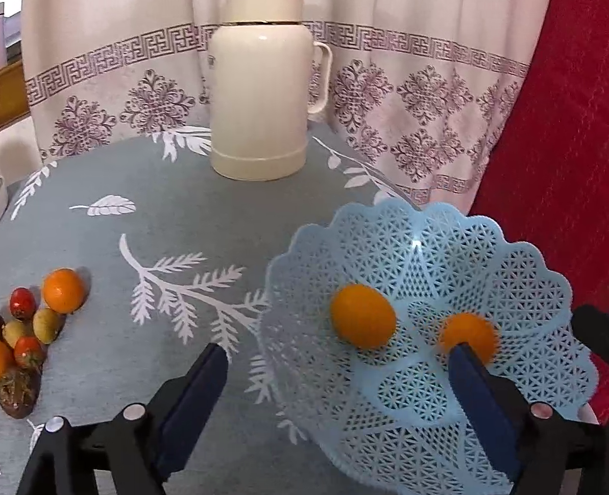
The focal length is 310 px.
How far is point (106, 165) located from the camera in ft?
1.269

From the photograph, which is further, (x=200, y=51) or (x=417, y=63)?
(x=417, y=63)

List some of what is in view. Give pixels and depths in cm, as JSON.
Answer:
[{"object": "cream thermos", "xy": [260, 77], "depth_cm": 29.3}, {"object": "light blue lattice basket", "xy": [441, 256], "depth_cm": 23.9}]

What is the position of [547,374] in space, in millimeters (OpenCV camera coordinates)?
(159, 83, 148)

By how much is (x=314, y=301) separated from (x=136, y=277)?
0.506 ft

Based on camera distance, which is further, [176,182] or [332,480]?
[176,182]

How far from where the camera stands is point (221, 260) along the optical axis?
10.23 inches

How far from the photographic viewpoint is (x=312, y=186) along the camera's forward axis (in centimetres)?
35.0

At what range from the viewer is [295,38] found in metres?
0.281

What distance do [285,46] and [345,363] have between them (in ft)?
0.986

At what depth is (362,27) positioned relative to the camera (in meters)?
0.458

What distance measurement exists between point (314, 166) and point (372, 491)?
0.348 meters

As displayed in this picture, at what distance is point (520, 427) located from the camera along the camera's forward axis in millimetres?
55

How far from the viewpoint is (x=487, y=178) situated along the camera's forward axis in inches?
36.69

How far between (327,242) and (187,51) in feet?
1.450

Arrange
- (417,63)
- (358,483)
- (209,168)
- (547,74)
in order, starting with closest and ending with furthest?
(358,483)
(209,168)
(417,63)
(547,74)

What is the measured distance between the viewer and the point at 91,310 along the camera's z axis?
21.1 centimetres

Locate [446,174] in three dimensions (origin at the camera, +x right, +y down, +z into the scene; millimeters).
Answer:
(418, -222, 848)
